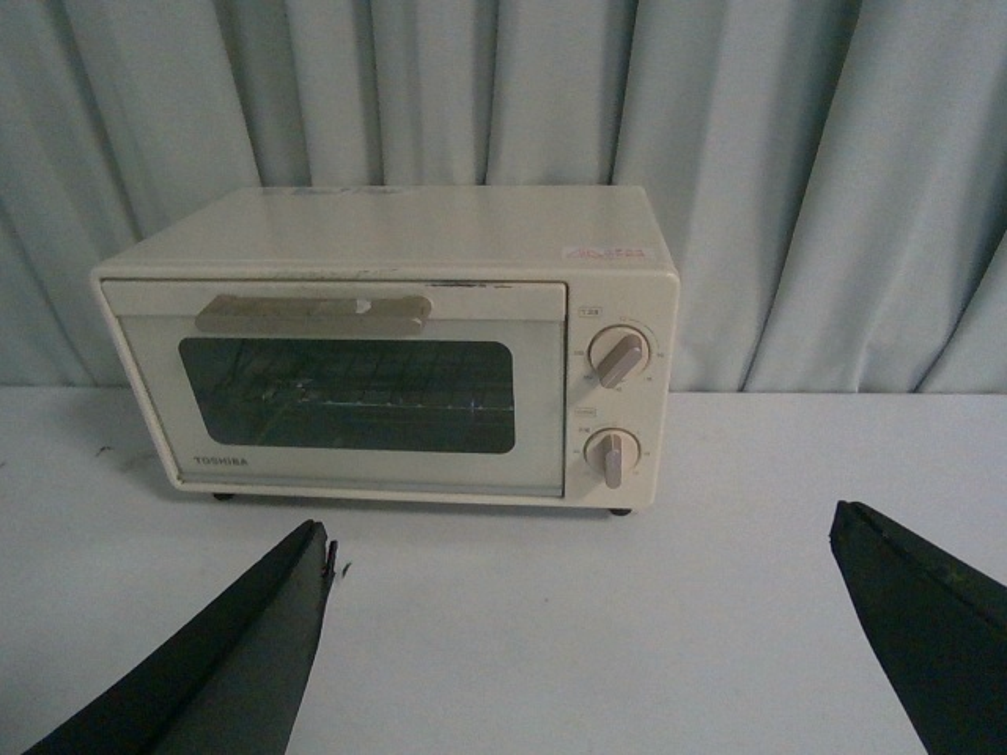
Based on the photo, the length of the small boxy cream-white toaster oven is estimated at 34.9 centimeters.
In reality, the small boxy cream-white toaster oven is 24.8 centimeters wide.
